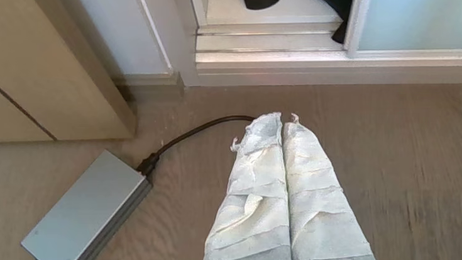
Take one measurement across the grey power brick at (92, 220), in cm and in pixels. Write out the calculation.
Real size: about 11.5 cm
Edges: (64, 194), (111, 237)
Size in pixels = sqrt((111 - 64)^2 + (237 - 194)^2) = 64 px
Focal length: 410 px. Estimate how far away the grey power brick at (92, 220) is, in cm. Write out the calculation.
Distance = focal length * real size / size in pixels = 410 * 11.5 / 64 = 73.7 cm
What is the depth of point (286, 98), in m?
0.847
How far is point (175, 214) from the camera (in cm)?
76.2
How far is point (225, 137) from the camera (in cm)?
81.8
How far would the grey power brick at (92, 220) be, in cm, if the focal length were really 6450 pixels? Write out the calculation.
Distance = focal length * real size / size in pixels = 6450 * 11.5 / 64 = 1159.0 cm
